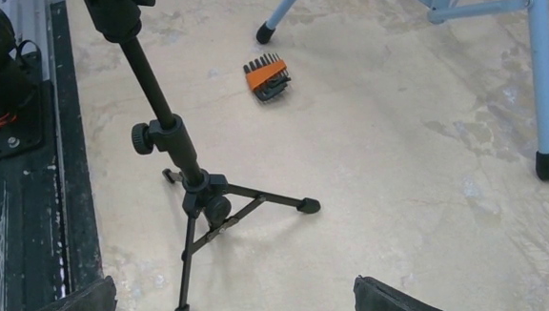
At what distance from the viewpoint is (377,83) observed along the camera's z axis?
0.498 m

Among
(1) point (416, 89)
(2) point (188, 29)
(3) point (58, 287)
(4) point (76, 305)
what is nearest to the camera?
(4) point (76, 305)

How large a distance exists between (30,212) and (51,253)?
6.7cm

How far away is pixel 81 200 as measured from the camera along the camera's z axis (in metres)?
0.445

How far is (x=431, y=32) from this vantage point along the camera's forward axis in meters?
0.540

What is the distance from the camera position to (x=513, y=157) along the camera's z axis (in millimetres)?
417

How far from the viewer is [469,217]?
1.259ft

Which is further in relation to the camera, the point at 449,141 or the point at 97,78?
the point at 97,78

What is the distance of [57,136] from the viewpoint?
510mm

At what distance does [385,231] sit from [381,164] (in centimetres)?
7.5

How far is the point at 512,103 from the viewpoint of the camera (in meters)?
0.457

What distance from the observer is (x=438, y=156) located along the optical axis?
0.427 meters

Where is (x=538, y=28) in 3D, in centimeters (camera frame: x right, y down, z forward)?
(21.2, -10.2, 35.8)

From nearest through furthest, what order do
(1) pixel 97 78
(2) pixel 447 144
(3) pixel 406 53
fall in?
(2) pixel 447 144
(3) pixel 406 53
(1) pixel 97 78

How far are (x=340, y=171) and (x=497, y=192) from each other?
5.64 inches

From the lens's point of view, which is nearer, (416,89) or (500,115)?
(500,115)

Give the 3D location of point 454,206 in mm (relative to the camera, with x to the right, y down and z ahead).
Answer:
(165, 48, 392)

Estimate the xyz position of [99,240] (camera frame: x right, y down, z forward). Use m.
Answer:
(-0.182, 0.088, 0.411)

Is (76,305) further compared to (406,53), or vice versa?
(406,53)

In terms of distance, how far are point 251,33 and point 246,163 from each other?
0.222 m

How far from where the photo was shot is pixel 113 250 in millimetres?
402

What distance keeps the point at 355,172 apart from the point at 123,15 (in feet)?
0.948

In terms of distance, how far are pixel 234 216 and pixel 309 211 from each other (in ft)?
0.248
